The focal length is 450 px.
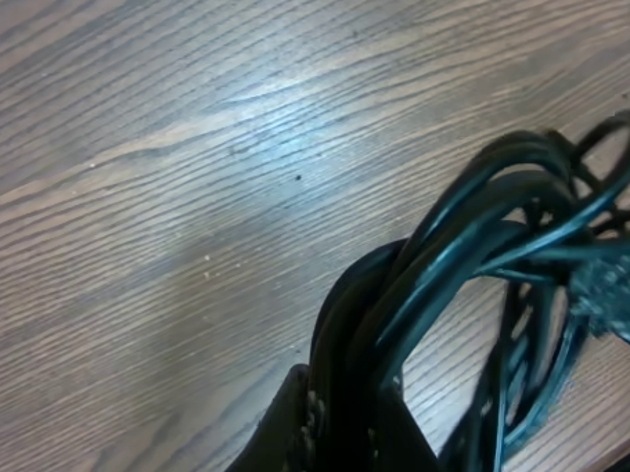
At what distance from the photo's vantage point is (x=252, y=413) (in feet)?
0.979

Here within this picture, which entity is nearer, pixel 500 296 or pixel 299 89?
pixel 299 89

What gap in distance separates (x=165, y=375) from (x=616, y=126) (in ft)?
1.198

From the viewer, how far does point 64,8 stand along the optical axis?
27.7cm

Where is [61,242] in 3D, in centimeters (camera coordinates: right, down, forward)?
(-15.2, 0.4, 28.1)

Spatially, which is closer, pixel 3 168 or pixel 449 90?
pixel 3 168

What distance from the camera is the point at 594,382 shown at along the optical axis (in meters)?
0.329

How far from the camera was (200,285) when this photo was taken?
292mm

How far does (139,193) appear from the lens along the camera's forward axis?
285 millimetres

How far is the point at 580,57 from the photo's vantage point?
0.317 meters

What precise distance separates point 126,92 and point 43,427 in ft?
0.687

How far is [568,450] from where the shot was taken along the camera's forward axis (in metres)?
0.328

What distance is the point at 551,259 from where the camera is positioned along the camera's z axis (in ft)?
0.355

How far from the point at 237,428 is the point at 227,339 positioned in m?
0.059

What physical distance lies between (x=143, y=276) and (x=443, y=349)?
8.12 inches

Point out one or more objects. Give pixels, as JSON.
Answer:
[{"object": "cables", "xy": [488, 219]}]

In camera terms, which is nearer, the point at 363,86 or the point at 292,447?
the point at 292,447

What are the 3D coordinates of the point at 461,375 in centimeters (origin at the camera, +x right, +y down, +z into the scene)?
(10.5, 10.0, 31.5)
